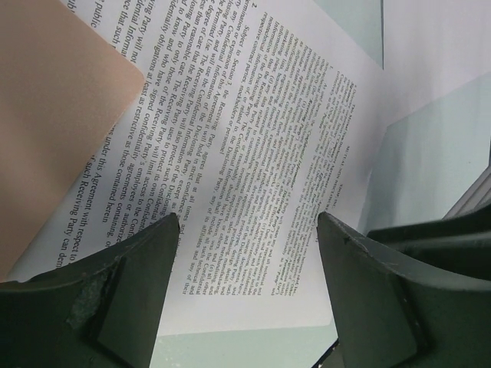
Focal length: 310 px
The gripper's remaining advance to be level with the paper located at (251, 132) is 5 cm.
